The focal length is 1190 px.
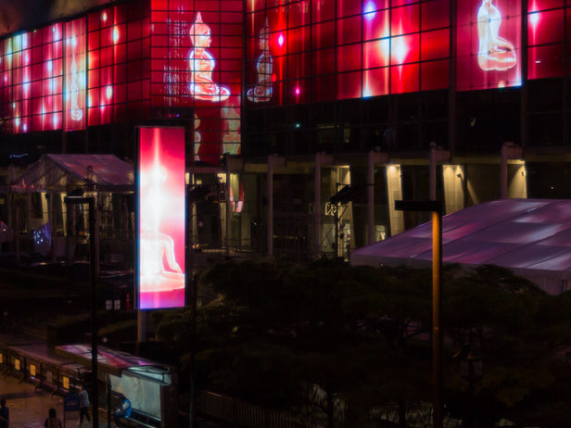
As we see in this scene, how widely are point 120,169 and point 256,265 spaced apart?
43.7 meters

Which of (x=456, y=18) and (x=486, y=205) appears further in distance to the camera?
(x=456, y=18)

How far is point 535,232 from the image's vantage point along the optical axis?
44.3 m

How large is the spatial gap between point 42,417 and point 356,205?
37.1 meters

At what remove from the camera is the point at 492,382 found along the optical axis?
24195mm

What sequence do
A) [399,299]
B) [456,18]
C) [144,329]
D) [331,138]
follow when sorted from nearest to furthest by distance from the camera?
[399,299], [144,329], [456,18], [331,138]

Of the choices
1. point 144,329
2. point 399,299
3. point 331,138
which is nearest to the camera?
point 399,299

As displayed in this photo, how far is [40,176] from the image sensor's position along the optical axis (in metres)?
74.3

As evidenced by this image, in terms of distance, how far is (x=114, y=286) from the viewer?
62.2 meters

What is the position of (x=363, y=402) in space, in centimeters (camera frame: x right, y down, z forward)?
(171, 408, 2590)

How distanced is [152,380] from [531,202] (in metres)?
21.4

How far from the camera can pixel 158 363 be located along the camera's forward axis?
1544 inches

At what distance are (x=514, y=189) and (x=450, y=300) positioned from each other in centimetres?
3793

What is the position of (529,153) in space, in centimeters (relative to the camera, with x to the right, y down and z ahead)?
(1229, -304, 5886)

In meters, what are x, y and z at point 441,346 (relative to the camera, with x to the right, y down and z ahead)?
(2.72, 2.32, 20.66)

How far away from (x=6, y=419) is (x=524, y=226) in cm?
2081

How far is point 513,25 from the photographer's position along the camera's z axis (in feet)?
196

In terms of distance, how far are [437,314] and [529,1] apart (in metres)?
41.8

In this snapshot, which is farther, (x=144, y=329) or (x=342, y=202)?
(x=342, y=202)

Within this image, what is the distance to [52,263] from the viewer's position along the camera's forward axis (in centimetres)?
7828

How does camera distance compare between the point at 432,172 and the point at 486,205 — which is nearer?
the point at 486,205

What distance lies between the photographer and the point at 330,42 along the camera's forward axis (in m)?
74.3

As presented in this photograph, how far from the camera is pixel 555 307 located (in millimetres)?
26218
